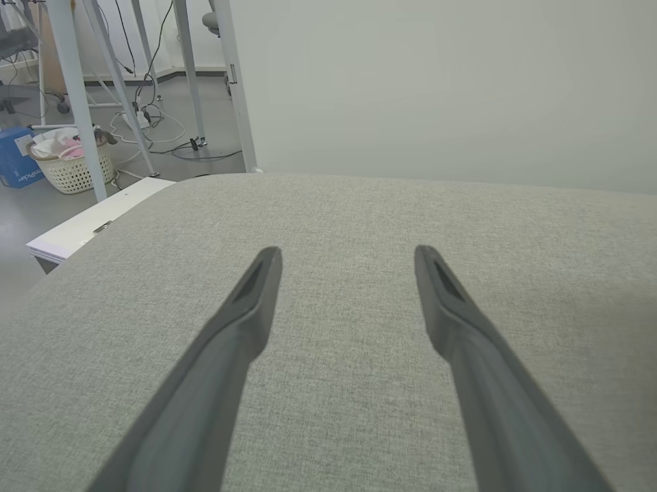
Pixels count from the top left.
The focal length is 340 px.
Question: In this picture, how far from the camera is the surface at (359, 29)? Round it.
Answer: 21 in

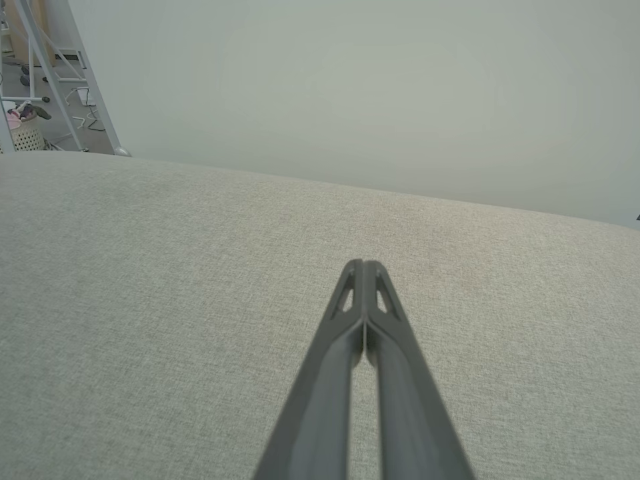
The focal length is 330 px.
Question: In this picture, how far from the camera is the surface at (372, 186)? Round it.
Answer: 27 in

